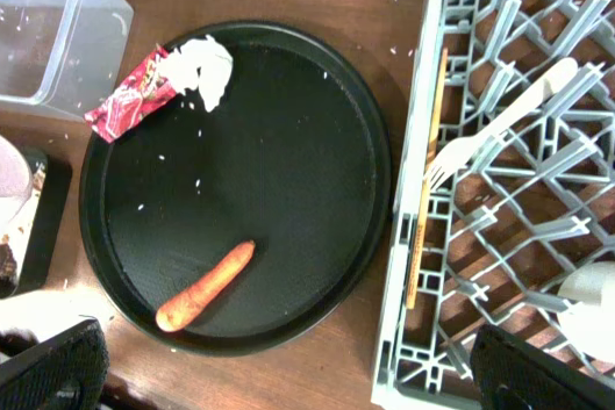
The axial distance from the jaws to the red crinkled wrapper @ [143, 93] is 37.8 cm.
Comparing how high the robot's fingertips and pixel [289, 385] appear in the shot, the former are higher.
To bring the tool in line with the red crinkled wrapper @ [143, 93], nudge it left.
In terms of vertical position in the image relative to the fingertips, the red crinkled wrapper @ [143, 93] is further up.
